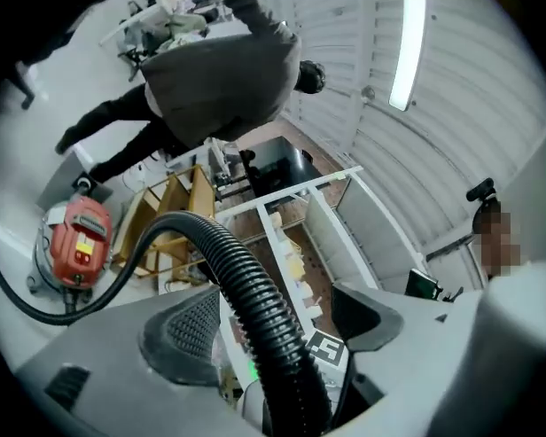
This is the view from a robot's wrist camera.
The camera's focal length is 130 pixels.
- How far is point [267, 135] from me, looking through this camera?
- About 2.85 m
- What's farther from the viewpoint: point [259, 103] or point [307, 146]?
- Point [307, 146]
- How far do you reckon point [329, 136] is from point [267, 135]?
- About 1.41 m
- In this picture, how far from the camera is point [159, 239]?
- About 0.59 m
- Which of these is closer to the viewer: point [234, 105] or point [329, 136]?
- Point [234, 105]
- How far off is point [234, 105] from point [395, 159]?
- About 2.10 m
- Measure how far point [159, 239] and point [307, 146] are from each other.
- About 2.76 m
